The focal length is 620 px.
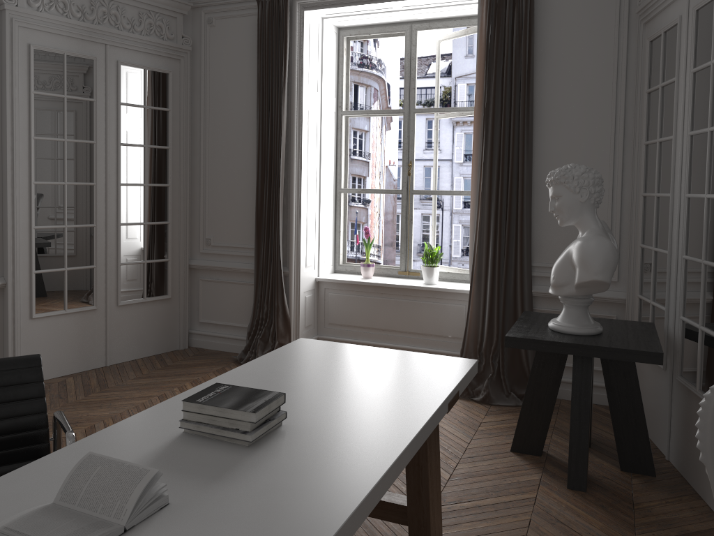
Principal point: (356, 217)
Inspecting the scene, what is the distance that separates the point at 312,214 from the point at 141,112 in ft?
5.56

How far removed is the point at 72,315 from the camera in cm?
486

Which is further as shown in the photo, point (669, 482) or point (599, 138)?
point (599, 138)

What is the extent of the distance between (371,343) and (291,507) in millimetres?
4018

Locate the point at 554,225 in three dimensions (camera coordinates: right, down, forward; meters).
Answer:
(1.45, 0.06, 4.51)

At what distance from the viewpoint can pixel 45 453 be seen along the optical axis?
6.80 feet

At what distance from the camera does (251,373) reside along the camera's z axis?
2509 millimetres

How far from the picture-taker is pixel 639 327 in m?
3.51

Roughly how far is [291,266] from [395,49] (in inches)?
172

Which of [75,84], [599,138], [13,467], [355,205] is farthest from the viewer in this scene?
[355,205]

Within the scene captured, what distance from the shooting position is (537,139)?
4.54 metres

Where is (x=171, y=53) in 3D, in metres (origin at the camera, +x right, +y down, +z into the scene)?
(-1.64, -1.45, 5.42)

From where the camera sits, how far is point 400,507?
8.30ft

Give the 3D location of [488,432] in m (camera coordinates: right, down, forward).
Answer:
(0.82, 1.34, 3.86)

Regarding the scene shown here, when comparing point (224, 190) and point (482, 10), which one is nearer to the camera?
point (482, 10)

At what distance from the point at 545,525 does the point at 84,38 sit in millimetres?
4563

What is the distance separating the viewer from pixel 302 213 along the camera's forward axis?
532 centimetres

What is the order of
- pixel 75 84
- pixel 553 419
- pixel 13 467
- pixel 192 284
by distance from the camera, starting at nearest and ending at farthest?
pixel 13 467 < pixel 553 419 < pixel 75 84 < pixel 192 284

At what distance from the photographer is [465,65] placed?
27.1 feet

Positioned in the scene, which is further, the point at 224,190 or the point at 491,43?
the point at 224,190

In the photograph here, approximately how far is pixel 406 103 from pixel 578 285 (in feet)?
9.45

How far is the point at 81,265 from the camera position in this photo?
16.1ft

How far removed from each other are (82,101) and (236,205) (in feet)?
4.97
